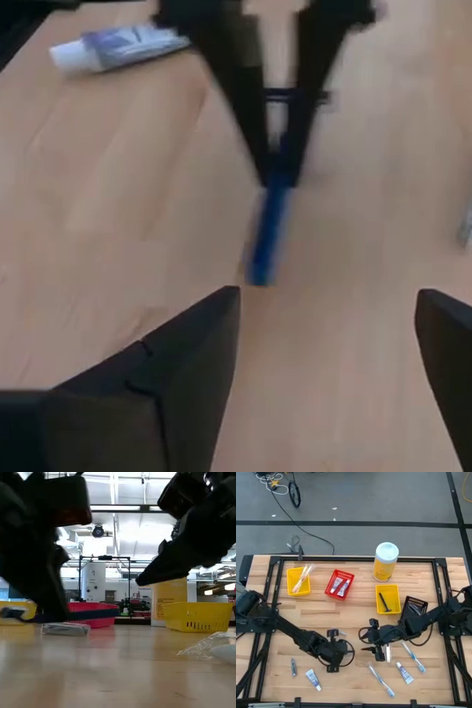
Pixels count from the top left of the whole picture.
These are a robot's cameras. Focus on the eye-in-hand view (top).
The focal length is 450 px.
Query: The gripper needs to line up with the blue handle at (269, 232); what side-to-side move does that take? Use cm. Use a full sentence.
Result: The side-to-side move that centers the gripper on the blue handle at (269, 232) is 2.1 cm left.
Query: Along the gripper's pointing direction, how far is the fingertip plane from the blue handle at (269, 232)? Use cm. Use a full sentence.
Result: The approach-axis offset between the TCP and the blue handle at (269, 232) is 6.5 cm.
